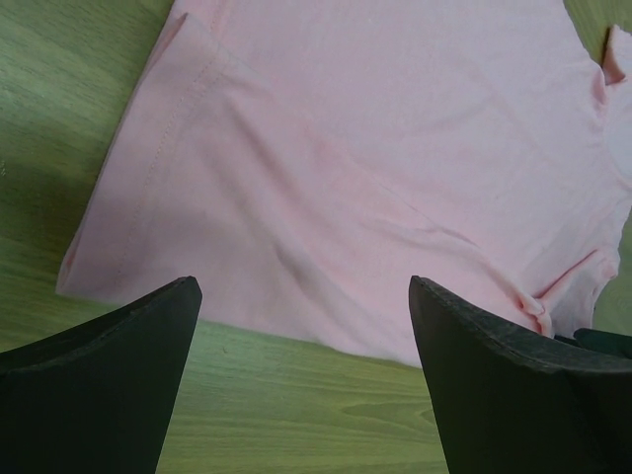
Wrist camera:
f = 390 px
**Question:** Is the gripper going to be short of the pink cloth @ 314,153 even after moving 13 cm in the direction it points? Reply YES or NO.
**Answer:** NO.

